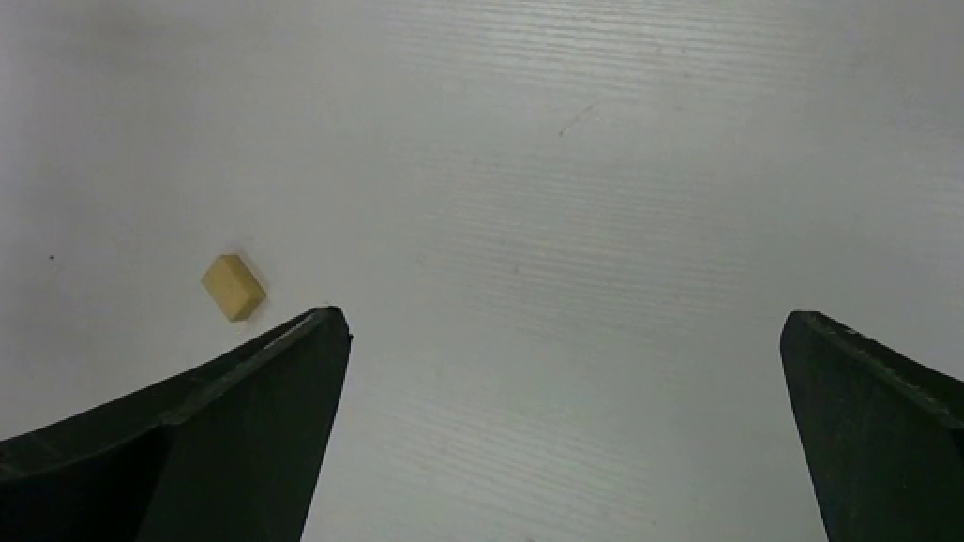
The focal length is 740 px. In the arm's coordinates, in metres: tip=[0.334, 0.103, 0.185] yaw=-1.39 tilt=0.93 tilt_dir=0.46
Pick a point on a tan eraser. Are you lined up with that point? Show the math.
Tan eraser: at (231, 282)
Spot straight below the gripper: (718, 279)
Offset right in the image ≈ -0.265 m
Offset up in the image ≈ -0.003 m
Image right, in the arm's axes = (cos(yaw), sin(yaw)) = (cos(-1.39), sin(-1.39)) = (0.180, -0.984)
Image up, in the arm's axes = (-sin(yaw), cos(yaw)) = (0.984, 0.180)
Move = offset right · image right + offset up · image up = -0.265 · (0.180, -0.984) + (-0.003) · (0.984, 0.180) = (-0.051, 0.260) m
Goal = tip + move = (0.334, 0.103) + (-0.051, 0.260) = (0.283, 0.363) m
Length of the move = √((-0.051)² + 0.260²) = 0.265 m
Lined up (within 0.02 m)? 0.265 ≥ 0.02, so no
